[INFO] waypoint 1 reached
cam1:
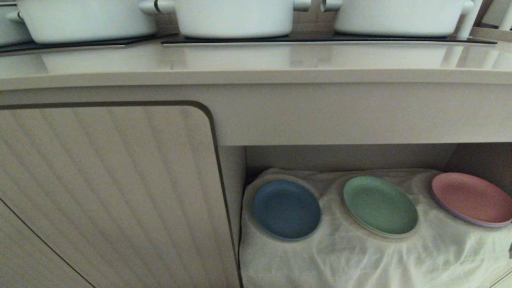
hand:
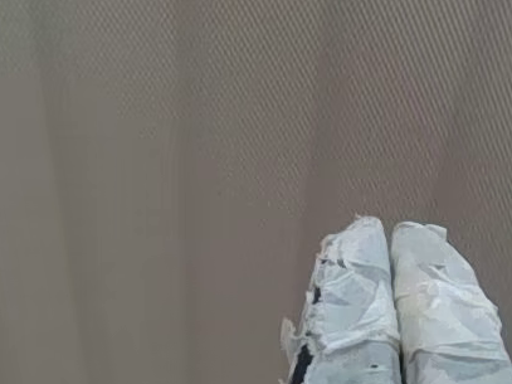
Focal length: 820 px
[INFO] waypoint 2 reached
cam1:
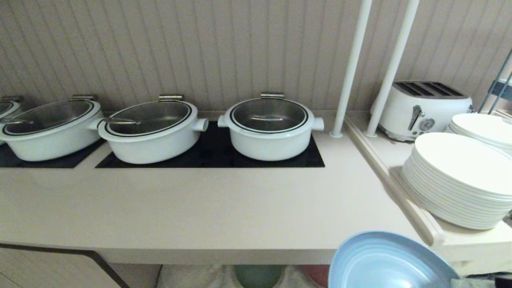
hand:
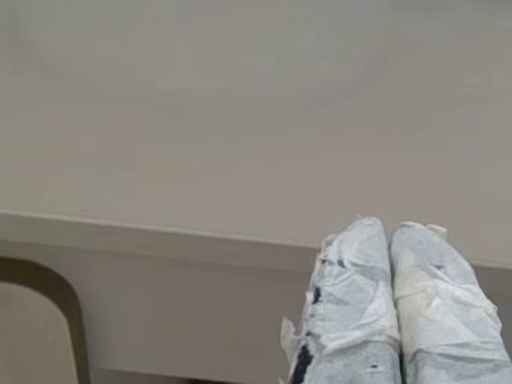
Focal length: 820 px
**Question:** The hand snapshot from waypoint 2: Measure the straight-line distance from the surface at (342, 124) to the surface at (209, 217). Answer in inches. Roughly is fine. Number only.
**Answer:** 4

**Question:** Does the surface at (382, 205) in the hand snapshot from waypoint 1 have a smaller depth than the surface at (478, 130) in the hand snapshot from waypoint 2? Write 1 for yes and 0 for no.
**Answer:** 1

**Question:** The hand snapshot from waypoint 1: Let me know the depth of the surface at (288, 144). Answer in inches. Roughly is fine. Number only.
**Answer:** 11

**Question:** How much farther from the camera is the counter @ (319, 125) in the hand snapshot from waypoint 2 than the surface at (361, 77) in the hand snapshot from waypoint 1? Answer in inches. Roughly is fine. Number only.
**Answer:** 5

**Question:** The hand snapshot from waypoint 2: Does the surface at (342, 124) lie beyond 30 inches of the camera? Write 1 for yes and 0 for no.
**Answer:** 0

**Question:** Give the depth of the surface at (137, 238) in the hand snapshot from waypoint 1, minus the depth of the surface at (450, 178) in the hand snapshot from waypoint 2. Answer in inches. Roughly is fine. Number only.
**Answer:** -2

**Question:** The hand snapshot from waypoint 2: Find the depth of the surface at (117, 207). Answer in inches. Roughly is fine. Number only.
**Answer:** 13

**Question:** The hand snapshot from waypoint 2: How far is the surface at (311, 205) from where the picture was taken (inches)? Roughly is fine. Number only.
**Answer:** 14

